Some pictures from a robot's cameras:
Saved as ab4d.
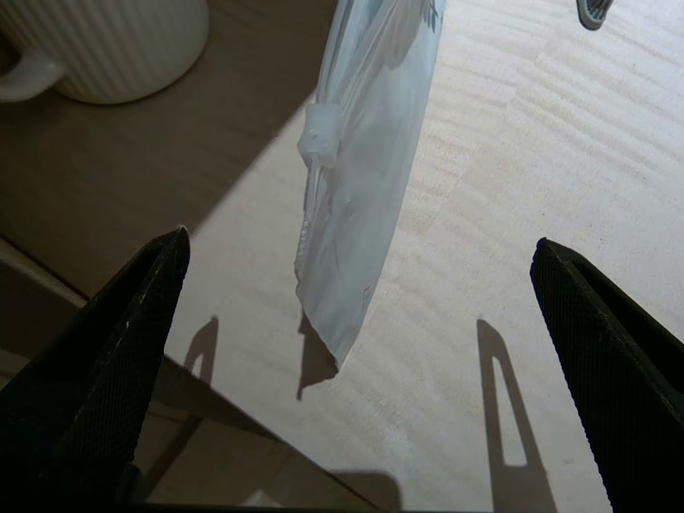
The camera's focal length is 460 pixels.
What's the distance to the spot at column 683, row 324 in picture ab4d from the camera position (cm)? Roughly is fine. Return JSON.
{"value_cm": 18}
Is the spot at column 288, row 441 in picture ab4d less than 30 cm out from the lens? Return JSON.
{"value": true}
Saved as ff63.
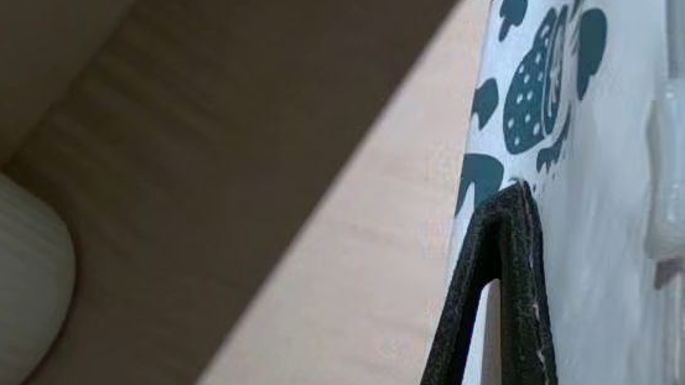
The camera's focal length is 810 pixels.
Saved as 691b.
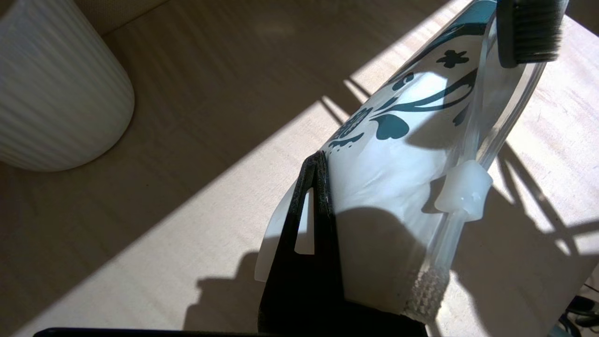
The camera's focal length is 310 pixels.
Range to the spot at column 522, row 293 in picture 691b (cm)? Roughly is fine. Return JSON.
{"value_cm": 18}
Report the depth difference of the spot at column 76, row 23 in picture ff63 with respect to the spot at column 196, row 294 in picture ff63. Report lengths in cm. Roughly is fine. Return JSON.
{"value_cm": 8}
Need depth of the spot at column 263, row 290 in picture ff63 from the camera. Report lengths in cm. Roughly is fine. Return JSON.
{"value_cm": 27}
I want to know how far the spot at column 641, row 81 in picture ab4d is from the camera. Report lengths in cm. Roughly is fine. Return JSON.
{"value_cm": 22}
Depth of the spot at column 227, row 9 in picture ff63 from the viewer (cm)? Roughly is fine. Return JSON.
{"value_cm": 35}
